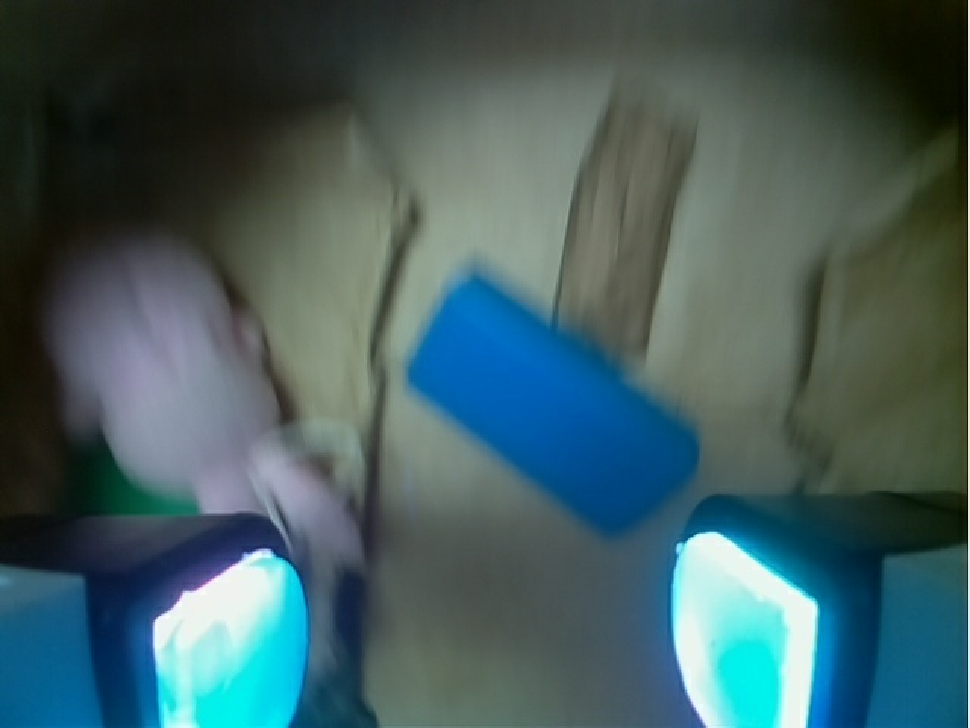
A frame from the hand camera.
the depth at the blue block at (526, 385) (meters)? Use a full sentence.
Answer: The camera sees the blue block at (526, 385) at a depth of 0.103 m.
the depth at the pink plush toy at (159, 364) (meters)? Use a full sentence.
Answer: The camera sees the pink plush toy at (159, 364) at a depth of 0.106 m.
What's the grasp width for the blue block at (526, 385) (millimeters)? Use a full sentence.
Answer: The estimated width of the blue block at (526, 385) is 30 mm.
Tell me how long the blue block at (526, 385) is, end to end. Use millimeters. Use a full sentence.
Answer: At full length, the blue block at (526, 385) measures close to 60 mm.
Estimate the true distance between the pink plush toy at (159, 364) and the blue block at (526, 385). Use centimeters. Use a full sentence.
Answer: Going straight from the pink plush toy at (159, 364) to the blue block at (526, 385) covers 7.9 cm.
